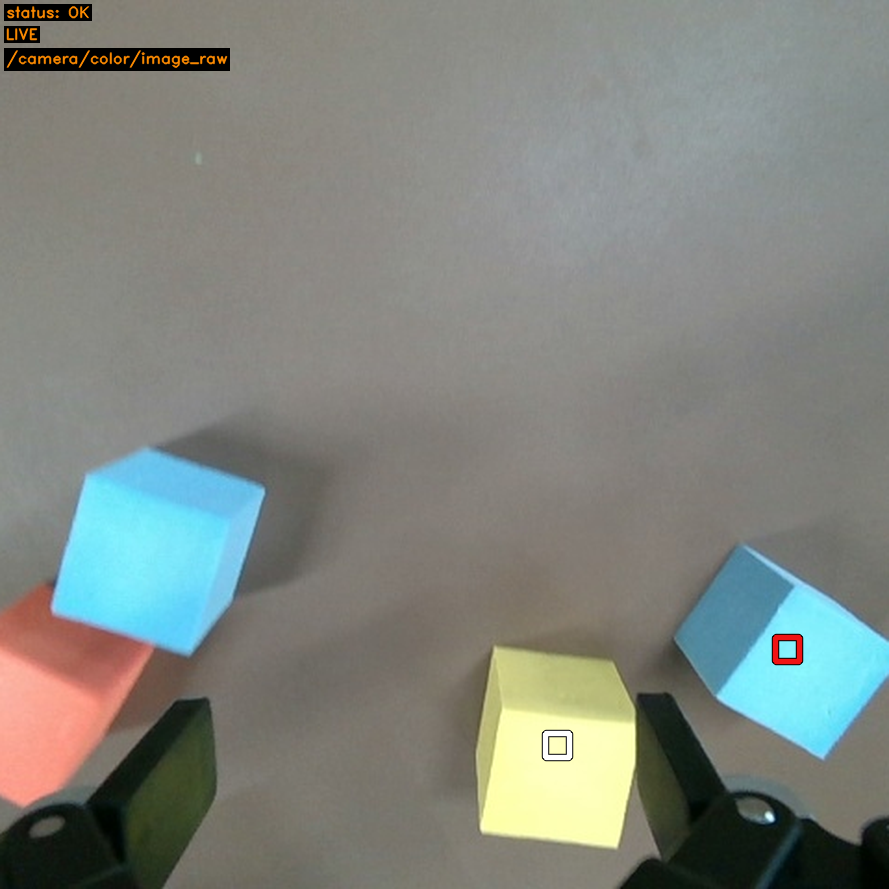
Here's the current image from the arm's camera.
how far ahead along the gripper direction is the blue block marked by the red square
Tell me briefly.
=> 13 cm ahead.
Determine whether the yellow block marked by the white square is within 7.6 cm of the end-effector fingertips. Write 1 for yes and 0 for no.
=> 0
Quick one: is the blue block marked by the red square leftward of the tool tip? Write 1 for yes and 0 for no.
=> 0
